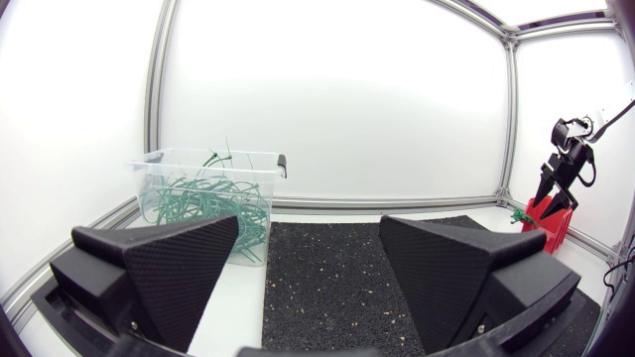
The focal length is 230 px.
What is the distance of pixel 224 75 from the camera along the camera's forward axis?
56.3 cm

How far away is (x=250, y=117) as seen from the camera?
1.946ft

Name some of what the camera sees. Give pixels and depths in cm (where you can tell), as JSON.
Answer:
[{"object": "red box", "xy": [553, 219]}, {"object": "bin", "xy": [207, 154], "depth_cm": 45.4}]

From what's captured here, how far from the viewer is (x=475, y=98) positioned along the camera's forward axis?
655 mm

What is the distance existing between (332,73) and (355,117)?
0.459 feet

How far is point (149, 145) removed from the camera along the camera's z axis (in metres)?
0.52

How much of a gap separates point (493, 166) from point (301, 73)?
2.818ft

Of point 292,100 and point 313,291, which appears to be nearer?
point 313,291

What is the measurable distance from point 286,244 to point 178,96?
0.50 metres

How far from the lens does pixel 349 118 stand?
2.041 feet

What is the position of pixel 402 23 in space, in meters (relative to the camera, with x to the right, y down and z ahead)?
(0.302, -0.446, 0.578)

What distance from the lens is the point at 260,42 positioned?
55.5 cm

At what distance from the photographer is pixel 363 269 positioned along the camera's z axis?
0.35 meters

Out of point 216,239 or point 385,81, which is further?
point 385,81

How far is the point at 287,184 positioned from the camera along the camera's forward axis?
63.9 centimetres

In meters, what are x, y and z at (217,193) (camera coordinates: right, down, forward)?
(-0.133, 0.047, 0.310)

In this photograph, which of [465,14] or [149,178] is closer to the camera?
[149,178]

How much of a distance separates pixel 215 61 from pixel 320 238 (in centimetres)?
53.7
